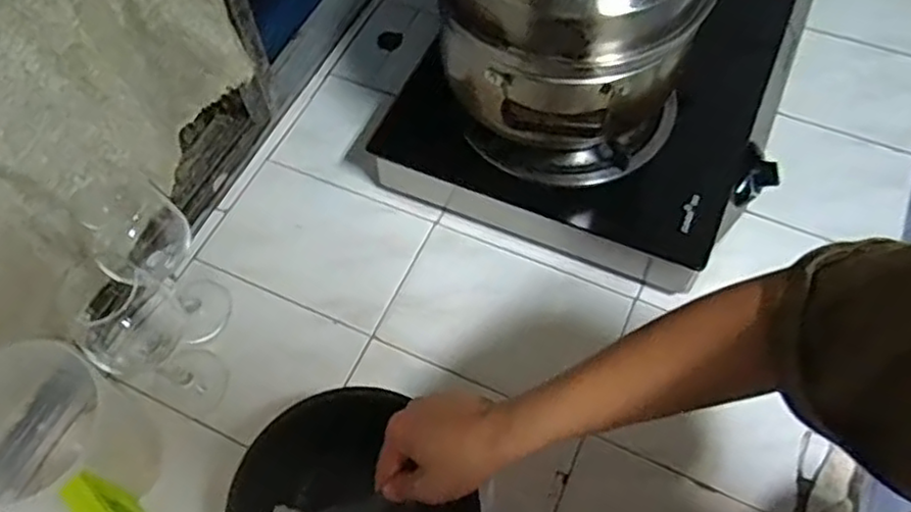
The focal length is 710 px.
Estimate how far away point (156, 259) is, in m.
0.638
